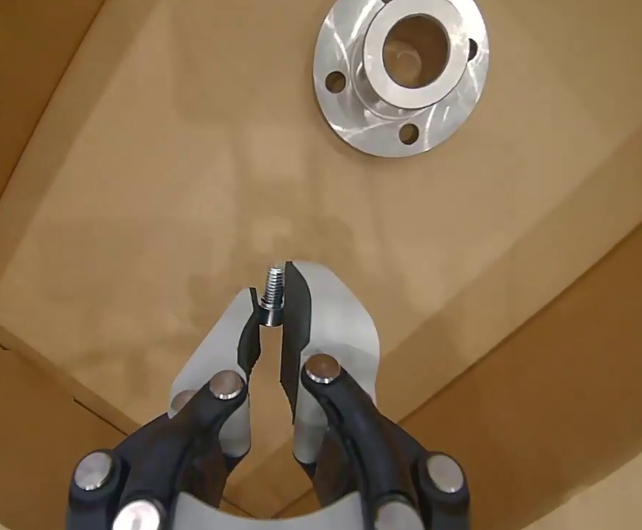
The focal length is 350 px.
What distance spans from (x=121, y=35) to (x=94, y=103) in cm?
2.6

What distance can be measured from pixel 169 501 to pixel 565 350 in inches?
5.27

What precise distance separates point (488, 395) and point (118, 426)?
0.17 metres

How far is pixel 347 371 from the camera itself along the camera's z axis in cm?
8.4

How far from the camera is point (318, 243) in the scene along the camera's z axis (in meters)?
0.13

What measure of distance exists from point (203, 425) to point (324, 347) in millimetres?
35

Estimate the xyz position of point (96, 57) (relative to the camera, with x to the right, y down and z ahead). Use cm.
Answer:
(-8.0, -7.3, 11.3)

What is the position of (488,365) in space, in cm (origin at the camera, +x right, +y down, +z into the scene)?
(6.7, 4.1, 14.6)

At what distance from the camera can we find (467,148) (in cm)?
12.2

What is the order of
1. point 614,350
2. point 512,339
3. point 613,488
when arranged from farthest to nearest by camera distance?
point 512,339 > point 614,350 > point 613,488

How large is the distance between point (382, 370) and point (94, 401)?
13.9 cm

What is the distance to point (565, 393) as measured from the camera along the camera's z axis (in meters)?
0.12

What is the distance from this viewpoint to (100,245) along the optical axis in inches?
5.30

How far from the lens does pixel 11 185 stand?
12.6cm

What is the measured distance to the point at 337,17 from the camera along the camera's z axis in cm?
10.7

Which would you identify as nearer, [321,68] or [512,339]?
[321,68]

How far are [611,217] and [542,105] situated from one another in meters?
0.05

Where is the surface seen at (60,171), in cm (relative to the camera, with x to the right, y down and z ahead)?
(-10.3, -3.7, 12.5)

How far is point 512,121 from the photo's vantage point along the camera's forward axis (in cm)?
11.9

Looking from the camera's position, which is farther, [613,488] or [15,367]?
[15,367]

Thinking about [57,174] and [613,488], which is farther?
[57,174]

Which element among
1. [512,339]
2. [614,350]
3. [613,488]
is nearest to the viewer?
[613,488]

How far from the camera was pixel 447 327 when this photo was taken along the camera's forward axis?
14.3 cm
